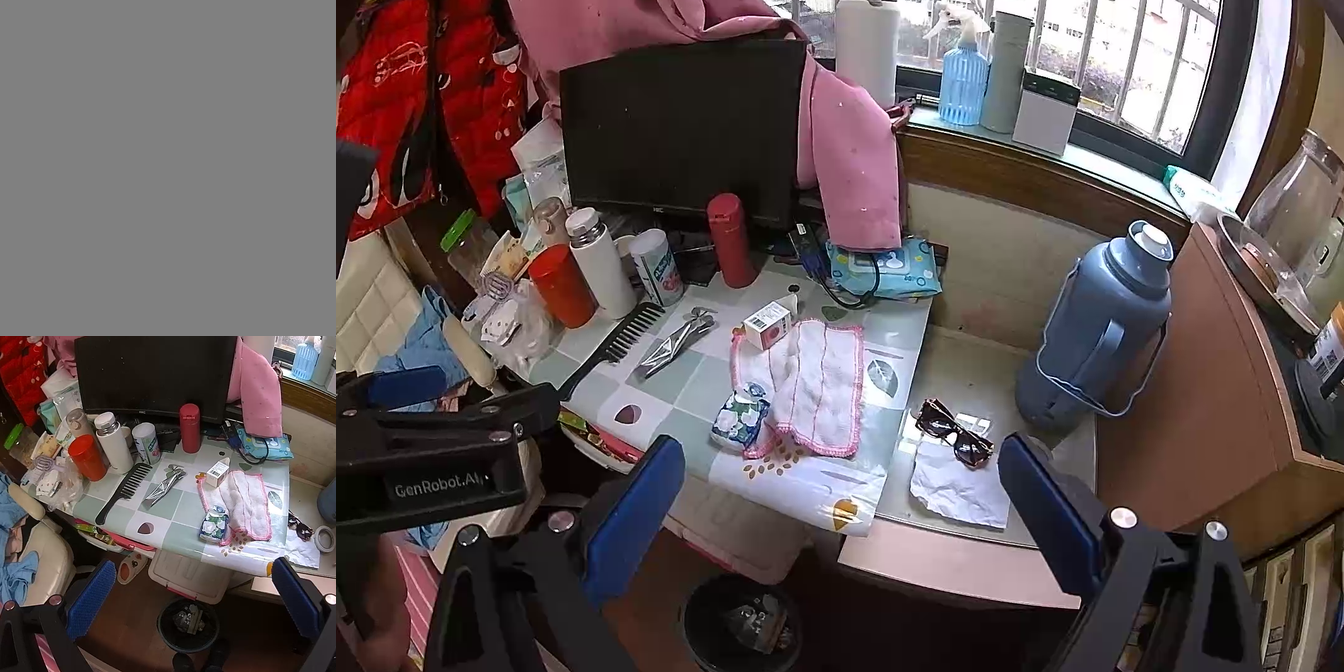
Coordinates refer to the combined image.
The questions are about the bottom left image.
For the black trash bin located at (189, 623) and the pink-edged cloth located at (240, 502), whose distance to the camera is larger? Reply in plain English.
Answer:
Seen from the camera, of the black trash bin located at (189, 623) and the pink-edged cloth located at (240, 502) the further one is the black trash bin.
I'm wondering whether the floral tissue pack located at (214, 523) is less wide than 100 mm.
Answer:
Yes.
